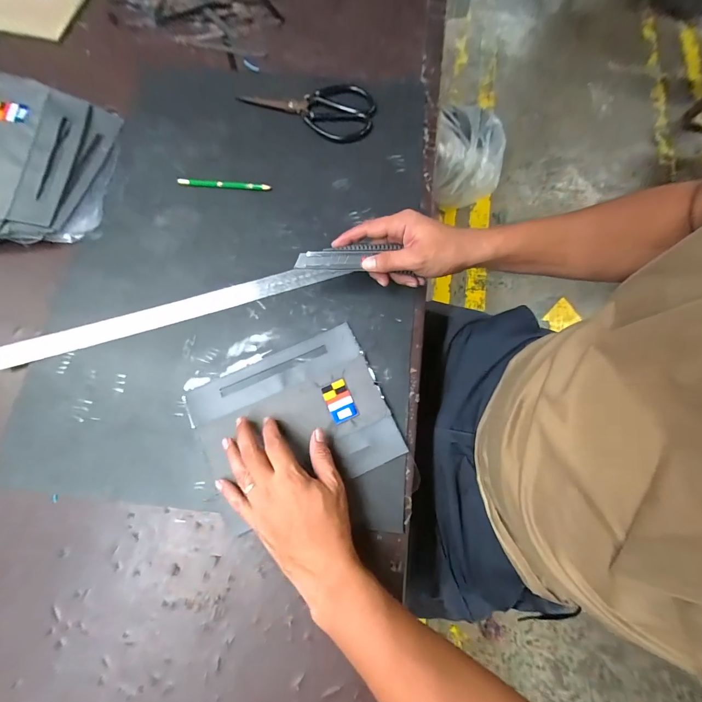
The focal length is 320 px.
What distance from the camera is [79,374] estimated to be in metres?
0.40

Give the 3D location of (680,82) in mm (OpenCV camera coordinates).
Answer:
(1760, -1432, 1727)

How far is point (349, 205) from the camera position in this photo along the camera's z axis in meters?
0.47

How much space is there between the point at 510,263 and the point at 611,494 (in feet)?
0.83

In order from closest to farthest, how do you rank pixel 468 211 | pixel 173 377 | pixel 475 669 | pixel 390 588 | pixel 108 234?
pixel 475 669
pixel 390 588
pixel 173 377
pixel 108 234
pixel 468 211

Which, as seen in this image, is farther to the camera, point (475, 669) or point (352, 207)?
point (352, 207)

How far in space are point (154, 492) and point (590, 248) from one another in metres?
0.56

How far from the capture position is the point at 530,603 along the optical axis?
0.42m

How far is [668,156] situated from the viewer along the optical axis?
155.8 cm

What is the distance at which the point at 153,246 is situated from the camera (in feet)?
1.52

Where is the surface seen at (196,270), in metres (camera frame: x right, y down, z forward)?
(-0.217, -0.114, 0.455)

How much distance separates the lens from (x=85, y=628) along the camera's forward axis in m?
0.33

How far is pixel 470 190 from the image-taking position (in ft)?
4.28

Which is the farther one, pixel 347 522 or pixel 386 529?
pixel 386 529

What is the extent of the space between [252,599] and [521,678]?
3.642 ft

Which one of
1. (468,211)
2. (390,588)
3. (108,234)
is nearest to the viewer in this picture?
(390,588)

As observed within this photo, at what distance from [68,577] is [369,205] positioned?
0.58m

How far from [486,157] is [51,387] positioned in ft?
4.86

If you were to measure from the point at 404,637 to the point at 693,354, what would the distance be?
0.964 feet

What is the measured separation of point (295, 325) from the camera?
426 mm

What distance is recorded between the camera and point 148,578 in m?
0.34

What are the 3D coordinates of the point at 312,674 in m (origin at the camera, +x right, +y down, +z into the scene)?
(-0.039, 0.323, 0.323)
